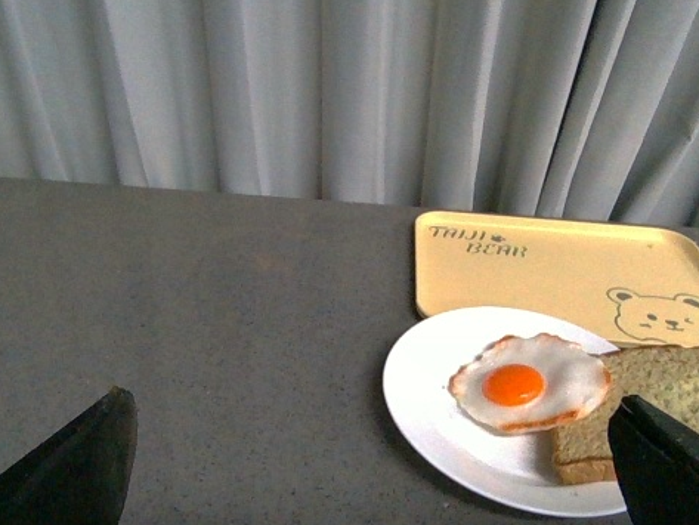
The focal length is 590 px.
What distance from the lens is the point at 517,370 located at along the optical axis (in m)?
0.436

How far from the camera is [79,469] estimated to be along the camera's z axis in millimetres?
77

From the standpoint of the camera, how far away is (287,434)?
1.338 ft

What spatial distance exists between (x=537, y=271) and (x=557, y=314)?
75 millimetres

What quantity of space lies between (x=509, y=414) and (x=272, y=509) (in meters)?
0.174

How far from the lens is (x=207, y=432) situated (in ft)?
1.330

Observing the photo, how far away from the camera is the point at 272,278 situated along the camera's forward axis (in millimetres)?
591

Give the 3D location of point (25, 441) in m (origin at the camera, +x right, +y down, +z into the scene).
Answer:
(-0.224, 0.124, 0.390)

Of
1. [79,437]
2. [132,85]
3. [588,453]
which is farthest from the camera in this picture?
[132,85]

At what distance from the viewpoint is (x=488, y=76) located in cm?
66.1

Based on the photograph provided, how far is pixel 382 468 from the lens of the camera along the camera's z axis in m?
0.387

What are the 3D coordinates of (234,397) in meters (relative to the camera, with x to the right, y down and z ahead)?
(-0.087, 0.102, 0.439)

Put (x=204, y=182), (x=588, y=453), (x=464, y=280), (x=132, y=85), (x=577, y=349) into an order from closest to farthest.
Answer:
(x=588, y=453) < (x=577, y=349) < (x=464, y=280) < (x=132, y=85) < (x=204, y=182)

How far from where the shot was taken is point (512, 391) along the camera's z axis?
42.2cm

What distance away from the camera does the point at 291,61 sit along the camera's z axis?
0.685 m

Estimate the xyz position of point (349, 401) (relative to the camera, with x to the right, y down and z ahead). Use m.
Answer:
(0.000, 0.104, 0.440)

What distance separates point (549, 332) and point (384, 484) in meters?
0.200

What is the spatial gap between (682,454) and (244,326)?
0.457 metres

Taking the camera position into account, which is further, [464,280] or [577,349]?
[464,280]

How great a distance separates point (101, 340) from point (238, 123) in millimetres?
318

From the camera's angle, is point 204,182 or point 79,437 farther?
point 204,182

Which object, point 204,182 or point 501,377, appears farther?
point 204,182

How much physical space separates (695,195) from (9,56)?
83.7 cm
